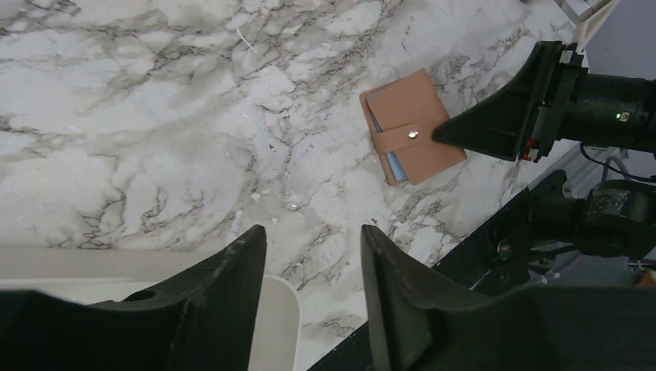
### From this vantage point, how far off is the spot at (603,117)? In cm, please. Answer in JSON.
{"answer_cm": 26.4}

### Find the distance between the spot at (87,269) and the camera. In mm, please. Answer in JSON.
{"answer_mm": 206}

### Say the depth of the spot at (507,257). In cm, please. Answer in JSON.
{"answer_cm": 46.1}

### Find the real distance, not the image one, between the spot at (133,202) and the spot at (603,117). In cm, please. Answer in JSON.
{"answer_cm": 37.2}

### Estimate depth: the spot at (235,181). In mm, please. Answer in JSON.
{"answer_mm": 285}

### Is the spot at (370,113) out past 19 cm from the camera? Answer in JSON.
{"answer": true}

